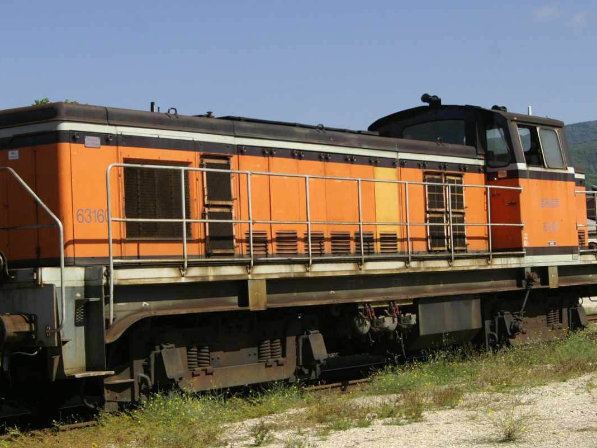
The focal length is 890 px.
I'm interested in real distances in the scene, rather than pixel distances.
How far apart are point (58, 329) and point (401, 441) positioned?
3.58 m

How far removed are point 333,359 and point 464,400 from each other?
5.55 metres

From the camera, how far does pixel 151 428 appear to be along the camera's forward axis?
8.87m

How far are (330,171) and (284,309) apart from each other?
8.42 ft

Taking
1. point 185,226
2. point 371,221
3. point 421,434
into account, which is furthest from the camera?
point 371,221

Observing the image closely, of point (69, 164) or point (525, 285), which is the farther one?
point (525, 285)

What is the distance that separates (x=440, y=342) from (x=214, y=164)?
4890mm

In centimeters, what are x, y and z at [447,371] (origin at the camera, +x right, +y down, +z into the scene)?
(209, 207, 1237)

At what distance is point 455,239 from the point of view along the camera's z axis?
48.2 ft

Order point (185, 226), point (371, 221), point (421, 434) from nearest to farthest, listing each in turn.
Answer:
point (421, 434)
point (185, 226)
point (371, 221)

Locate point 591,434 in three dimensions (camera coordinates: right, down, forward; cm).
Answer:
(270, 194, 812)

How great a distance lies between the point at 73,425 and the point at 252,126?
4.67 meters

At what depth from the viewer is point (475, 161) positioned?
49.7 ft

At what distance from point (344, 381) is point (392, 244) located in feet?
7.51

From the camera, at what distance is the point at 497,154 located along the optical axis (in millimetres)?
15149

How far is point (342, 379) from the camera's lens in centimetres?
1315

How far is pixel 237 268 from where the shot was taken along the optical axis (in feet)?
34.7

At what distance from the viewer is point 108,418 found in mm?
9350

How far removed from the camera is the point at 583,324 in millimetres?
16650

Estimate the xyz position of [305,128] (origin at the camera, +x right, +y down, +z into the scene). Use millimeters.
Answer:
(101, -1366, 12724)

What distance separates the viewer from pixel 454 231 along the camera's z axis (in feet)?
48.3

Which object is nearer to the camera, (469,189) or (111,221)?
(111,221)

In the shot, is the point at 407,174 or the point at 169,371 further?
the point at 407,174
